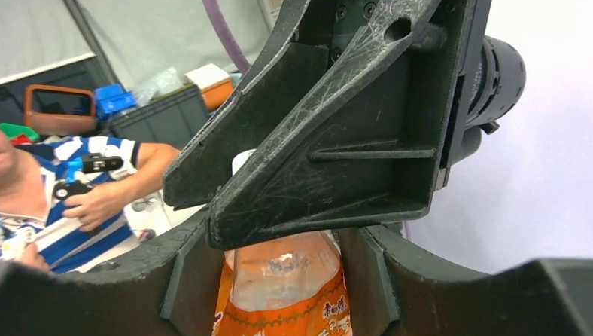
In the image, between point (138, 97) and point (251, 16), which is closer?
point (138, 97)

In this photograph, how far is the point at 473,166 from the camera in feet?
1.877

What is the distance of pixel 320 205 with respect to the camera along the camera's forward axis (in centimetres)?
10.0

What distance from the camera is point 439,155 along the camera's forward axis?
104 millimetres

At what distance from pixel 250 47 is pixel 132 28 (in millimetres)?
934

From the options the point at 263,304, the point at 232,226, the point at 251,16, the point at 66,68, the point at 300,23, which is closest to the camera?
the point at 232,226

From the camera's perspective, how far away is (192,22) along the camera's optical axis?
93.60 inches

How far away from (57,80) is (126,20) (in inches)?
22.78

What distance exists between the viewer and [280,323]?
11.0 centimetres

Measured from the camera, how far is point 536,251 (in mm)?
575

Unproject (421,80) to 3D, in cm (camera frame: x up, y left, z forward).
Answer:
(2.8, -3.9, 10.3)

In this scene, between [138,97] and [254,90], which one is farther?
[138,97]

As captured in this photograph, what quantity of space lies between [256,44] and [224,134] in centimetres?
283.3

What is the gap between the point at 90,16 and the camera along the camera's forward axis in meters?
1.975

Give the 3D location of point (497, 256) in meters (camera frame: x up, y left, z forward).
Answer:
(-0.171, -0.387, 0.635)

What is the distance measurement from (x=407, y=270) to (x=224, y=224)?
0.047 m

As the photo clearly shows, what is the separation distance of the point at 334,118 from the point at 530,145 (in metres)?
0.529

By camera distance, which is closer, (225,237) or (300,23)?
(225,237)

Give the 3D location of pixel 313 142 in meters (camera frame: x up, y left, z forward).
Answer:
(0.007, -0.005, 0.092)

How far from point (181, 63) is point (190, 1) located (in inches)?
17.67

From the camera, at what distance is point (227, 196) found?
87mm

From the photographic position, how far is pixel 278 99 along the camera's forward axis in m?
0.138

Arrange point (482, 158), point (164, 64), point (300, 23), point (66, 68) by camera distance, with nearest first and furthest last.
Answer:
point (300, 23), point (482, 158), point (66, 68), point (164, 64)
